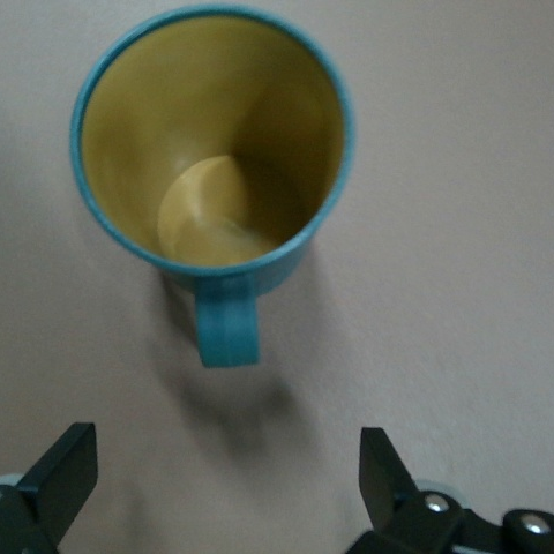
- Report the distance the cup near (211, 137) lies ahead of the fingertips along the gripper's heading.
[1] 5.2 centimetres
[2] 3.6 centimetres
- 1
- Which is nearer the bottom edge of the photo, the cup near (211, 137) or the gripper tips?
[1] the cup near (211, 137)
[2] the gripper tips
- 2
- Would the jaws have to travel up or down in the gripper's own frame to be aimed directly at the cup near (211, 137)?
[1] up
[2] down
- 1
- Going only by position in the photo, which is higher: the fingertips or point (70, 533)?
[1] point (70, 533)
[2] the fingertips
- 2
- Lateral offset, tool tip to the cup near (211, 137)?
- left 1.1 centimetres
